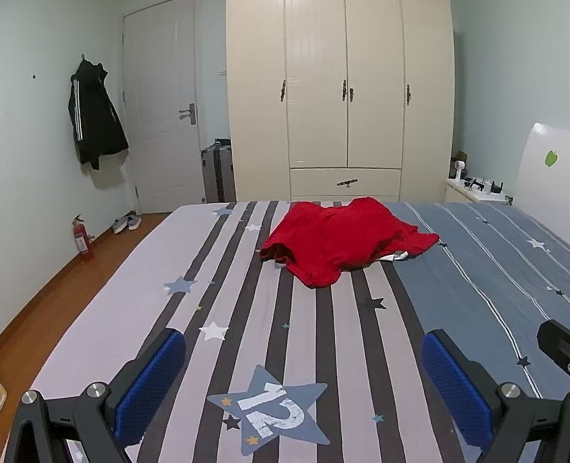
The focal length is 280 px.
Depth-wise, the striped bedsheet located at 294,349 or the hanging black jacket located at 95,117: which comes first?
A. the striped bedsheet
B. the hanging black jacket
A

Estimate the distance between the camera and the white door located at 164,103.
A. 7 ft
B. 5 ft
A

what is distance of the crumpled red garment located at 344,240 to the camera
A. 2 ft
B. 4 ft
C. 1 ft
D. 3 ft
D

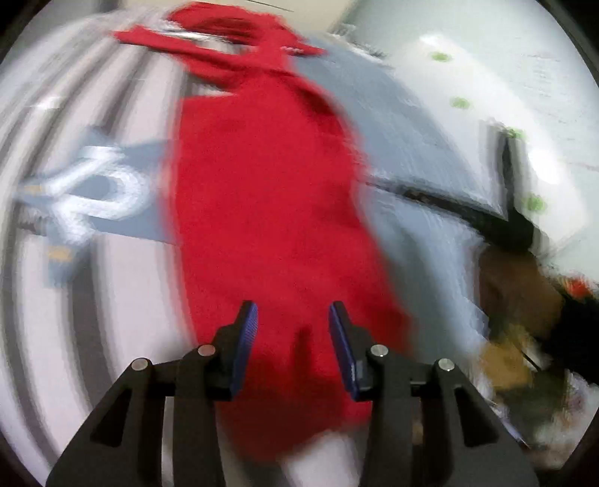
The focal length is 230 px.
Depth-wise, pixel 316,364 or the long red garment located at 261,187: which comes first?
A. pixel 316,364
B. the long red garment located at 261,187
A

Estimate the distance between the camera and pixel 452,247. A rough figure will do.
1 ft

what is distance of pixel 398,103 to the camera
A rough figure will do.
2 ft

